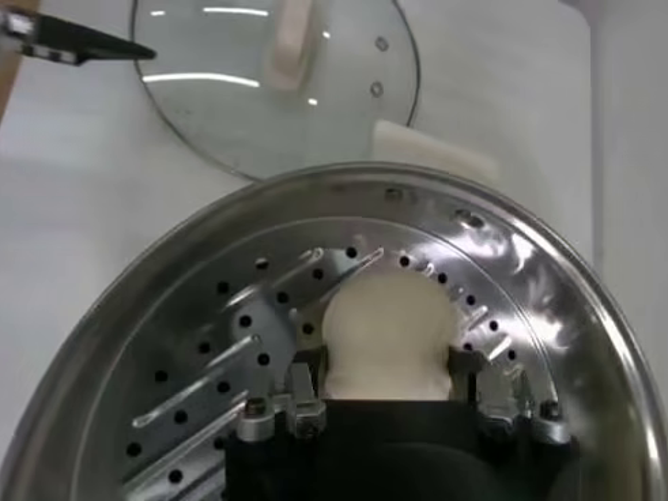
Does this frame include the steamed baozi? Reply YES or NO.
YES
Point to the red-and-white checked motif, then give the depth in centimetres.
I can't spot any red-and-white checked motif.
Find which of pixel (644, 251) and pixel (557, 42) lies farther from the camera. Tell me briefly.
As for pixel (644, 251) and pixel (557, 42), the farther away is pixel (557, 42).
